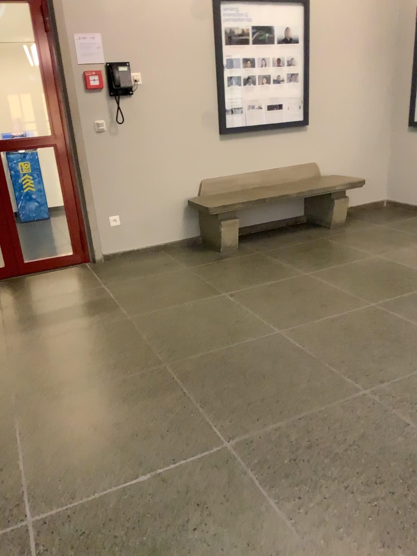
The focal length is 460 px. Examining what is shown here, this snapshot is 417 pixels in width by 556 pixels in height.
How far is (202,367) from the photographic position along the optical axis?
7.58ft

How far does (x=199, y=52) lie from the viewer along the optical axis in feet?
13.1

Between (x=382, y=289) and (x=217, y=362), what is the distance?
4.42 feet

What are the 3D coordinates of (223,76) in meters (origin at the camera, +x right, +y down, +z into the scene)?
(0.14, -1.75, 4.12)

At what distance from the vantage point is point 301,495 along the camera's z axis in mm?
1504

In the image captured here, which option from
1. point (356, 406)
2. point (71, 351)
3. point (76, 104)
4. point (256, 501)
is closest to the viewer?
point (256, 501)

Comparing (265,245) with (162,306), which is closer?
(162,306)

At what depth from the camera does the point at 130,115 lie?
3887 mm

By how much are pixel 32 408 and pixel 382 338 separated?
176 centimetres

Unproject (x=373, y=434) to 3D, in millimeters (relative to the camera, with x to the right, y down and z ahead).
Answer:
(631, 618, 1752)

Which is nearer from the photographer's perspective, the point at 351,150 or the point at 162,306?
the point at 162,306

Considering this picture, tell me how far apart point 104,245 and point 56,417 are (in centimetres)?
232

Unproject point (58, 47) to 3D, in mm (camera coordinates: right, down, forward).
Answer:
(-1138, -1713, 3521)

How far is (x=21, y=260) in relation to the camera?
12.7 ft

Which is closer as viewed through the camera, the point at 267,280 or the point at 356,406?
the point at 356,406

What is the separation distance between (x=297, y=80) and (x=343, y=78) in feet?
1.91

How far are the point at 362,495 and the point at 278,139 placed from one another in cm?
368

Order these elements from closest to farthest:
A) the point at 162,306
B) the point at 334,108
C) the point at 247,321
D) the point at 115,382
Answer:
the point at 115,382
the point at 247,321
the point at 162,306
the point at 334,108

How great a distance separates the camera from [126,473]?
1650 millimetres

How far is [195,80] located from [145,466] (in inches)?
133

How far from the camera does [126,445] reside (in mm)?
1791

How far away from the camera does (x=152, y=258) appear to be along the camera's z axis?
4.09 m

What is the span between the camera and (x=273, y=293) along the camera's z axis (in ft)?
10.3
